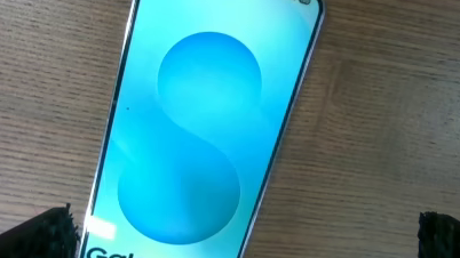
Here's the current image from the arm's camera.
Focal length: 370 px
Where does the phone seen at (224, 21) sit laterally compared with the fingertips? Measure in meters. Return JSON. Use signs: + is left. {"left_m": 0.011}
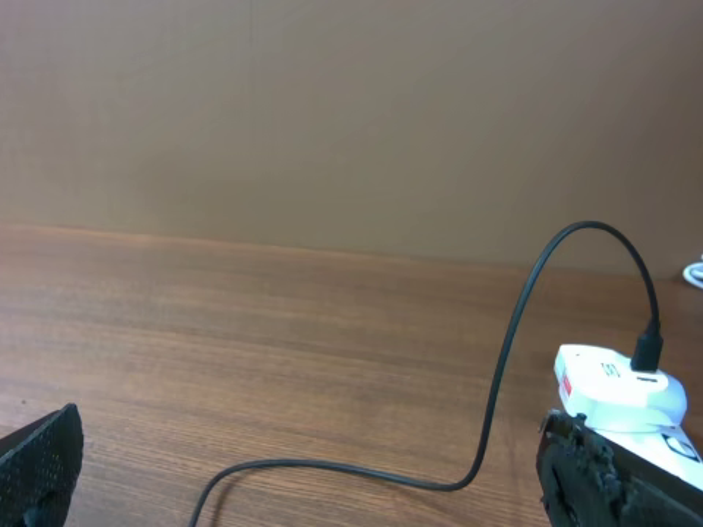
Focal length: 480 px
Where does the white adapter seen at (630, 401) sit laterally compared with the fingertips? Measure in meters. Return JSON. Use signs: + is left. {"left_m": -0.202}
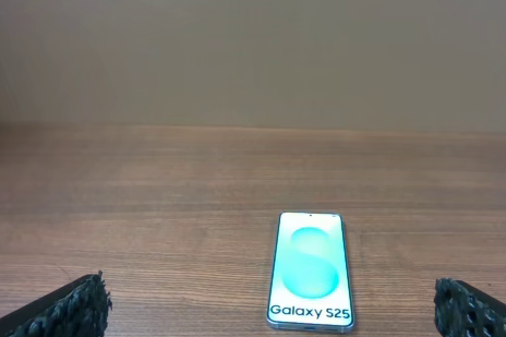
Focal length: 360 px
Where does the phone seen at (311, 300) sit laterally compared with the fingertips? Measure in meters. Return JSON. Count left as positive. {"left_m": -0.028}
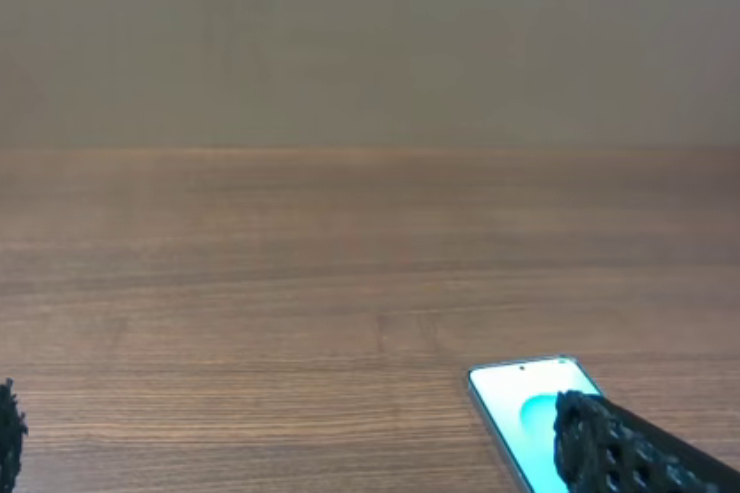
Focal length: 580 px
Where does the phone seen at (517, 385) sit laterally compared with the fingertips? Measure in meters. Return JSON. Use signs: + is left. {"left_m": -0.123}
